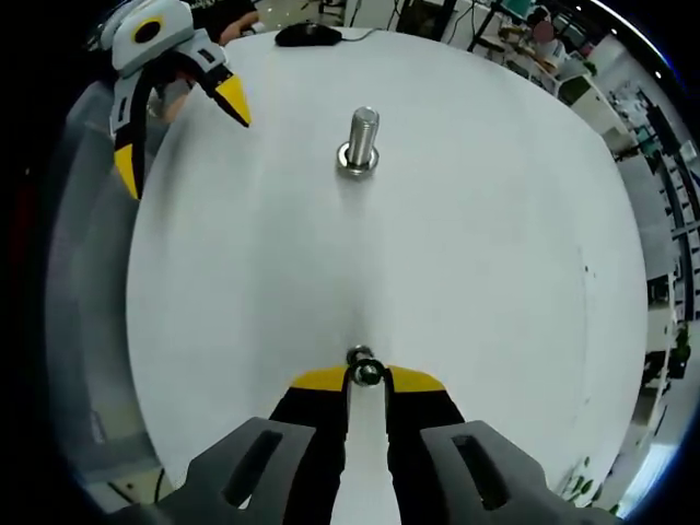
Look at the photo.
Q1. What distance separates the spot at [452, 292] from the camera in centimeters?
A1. 18.5 centimeters

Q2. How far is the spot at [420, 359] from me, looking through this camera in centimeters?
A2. 17.2 centimeters

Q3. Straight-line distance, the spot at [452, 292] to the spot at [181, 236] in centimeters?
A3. 24.8 centimeters

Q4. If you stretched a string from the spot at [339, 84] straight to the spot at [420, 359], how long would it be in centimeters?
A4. 31.0 centimeters

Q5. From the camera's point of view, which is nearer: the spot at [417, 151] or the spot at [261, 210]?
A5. the spot at [261, 210]

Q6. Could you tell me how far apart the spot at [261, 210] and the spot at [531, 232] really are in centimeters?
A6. 28.0 centimeters

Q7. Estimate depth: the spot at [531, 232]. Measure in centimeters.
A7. 21.0 centimeters

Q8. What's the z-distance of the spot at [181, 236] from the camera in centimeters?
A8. 16.7 centimeters

